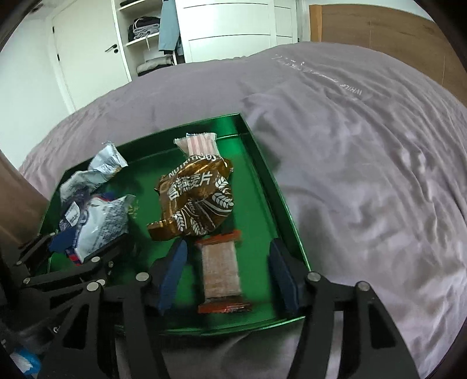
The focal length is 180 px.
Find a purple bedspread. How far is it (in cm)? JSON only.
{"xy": [364, 163], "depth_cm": 16.5}
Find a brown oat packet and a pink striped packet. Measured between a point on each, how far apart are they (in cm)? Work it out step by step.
Brown oat packet: pixel (197, 198), depth ≈ 12.1 cm
Pink striped packet: pixel (200, 143), depth ≈ 17.5 cm
Gap across the image ≈ 5.4 cm
Depth gap = 17.5 − 12.1 = 5.4 cm
Total distance = √(gap across the image² + depth gap²) = √(5.4² + 5.4²) = 7.6 cm
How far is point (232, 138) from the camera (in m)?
0.219
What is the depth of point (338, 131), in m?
0.203
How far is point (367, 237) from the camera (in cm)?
11.1
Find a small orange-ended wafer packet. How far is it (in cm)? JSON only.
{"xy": [220, 270], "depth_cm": 11.5}
